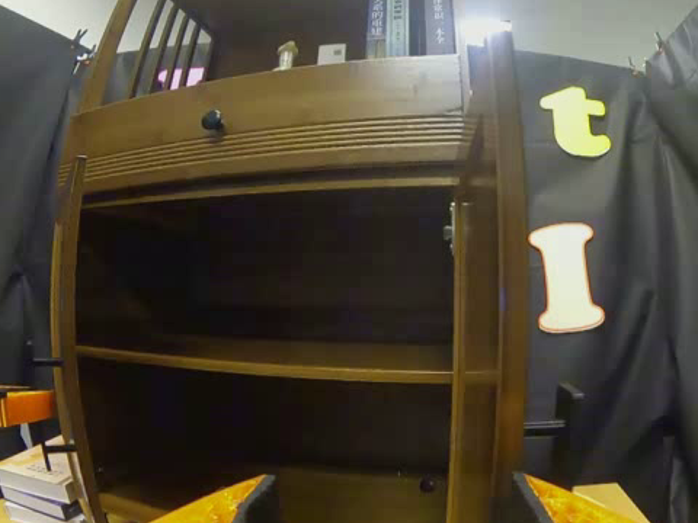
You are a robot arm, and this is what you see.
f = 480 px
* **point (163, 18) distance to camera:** 85 cm
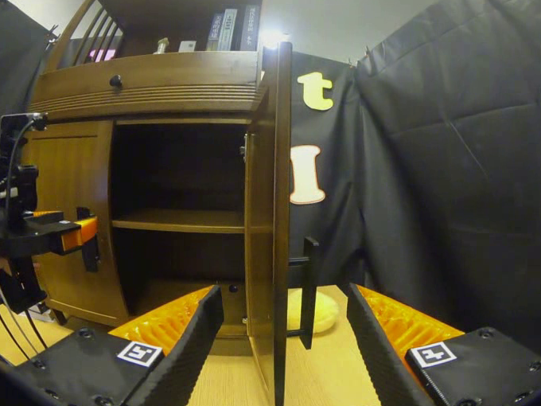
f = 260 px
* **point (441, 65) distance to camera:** 61 cm
